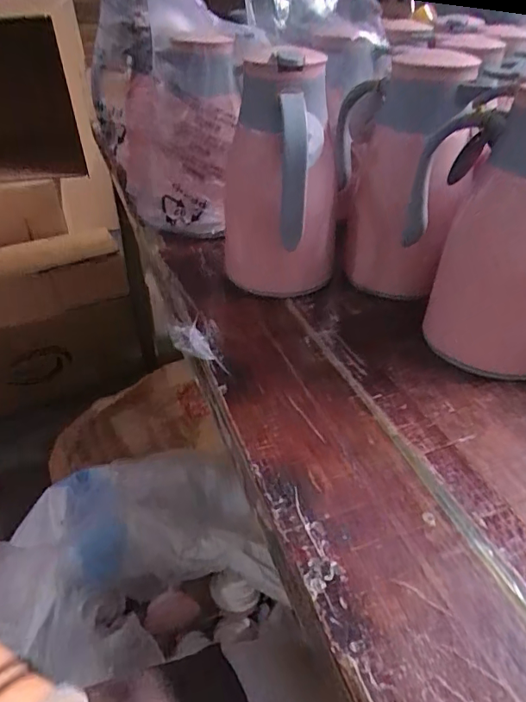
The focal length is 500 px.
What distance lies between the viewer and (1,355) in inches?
59.21

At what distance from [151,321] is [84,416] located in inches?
16.07

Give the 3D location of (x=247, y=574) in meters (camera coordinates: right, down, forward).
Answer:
(-0.023, 0.348, 0.782)

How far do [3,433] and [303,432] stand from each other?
1087 millimetres

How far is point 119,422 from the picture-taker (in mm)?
1244

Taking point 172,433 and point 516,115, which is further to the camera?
point 172,433

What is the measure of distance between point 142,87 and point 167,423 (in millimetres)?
748

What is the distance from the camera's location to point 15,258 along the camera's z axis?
1681 millimetres

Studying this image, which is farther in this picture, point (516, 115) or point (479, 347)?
point (479, 347)

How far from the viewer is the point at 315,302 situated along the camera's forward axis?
611 mm

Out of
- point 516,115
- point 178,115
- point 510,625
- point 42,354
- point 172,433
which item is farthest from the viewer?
point 42,354

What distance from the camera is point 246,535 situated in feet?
2.70

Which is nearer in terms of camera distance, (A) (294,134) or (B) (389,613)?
(B) (389,613)

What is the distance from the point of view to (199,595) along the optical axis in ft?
2.64

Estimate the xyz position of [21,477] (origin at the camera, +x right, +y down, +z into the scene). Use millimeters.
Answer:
(-576, 301, 1199)

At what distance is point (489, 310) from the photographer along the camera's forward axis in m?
0.49

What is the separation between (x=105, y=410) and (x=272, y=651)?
0.94 m

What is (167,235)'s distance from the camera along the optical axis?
75.7cm

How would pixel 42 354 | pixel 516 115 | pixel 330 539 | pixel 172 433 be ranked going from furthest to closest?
pixel 42 354, pixel 172 433, pixel 516 115, pixel 330 539

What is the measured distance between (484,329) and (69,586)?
573mm

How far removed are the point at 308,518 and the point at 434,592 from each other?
3.73 inches

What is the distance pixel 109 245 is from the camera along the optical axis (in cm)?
157.4

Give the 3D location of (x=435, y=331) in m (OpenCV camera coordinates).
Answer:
(0.179, -0.020, 0.524)
